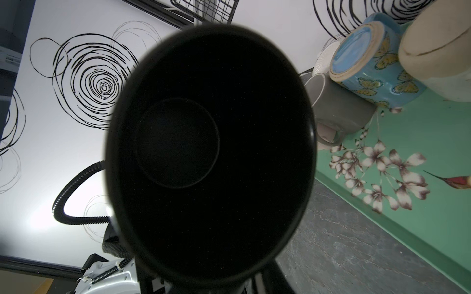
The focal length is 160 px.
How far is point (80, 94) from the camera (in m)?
0.602
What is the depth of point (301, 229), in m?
0.392
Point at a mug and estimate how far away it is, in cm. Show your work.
Location: (367, 69)
Edges: (349, 35), (410, 101)
Size in the image = √((410 − 349)² + (101 − 35)²) = 90 px
Real size ≈ 13.5 cm
Distance from the camera = focal length × real size ÷ size in the image = 160 × 13.5 ÷ 90 = 24.0 cm
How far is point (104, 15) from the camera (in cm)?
58.3
